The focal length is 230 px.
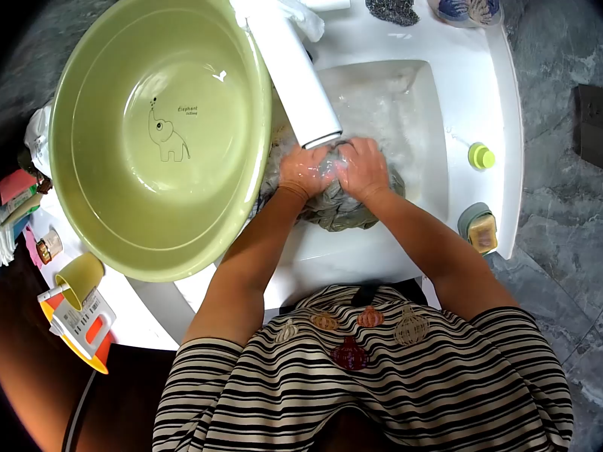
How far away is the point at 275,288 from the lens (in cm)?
49.5

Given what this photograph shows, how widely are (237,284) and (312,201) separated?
0.853ft

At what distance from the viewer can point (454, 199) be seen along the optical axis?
15.20 inches

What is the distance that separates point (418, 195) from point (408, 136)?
15.0cm

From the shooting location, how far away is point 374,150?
1.360 feet

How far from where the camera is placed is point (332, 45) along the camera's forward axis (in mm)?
285

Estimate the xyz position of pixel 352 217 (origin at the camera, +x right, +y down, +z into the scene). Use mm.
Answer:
(106, -19, 471)

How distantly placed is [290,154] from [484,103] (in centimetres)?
41.1

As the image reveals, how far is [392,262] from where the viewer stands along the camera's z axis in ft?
1.550

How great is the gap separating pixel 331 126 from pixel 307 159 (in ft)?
0.992

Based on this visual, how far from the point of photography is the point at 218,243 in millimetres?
256

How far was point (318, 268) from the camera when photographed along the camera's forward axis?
460 millimetres

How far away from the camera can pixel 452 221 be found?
1.333ft

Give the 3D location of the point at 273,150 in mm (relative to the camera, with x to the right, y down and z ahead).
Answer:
(-55, -146, 433)

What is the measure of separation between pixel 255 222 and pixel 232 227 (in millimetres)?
144

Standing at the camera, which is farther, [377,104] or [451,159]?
[377,104]

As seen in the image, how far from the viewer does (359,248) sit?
1.530 ft

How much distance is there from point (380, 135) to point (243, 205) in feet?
1.102

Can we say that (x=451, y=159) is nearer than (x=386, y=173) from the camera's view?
Yes

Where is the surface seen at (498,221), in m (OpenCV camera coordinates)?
(0.481, -0.014, 0.416)
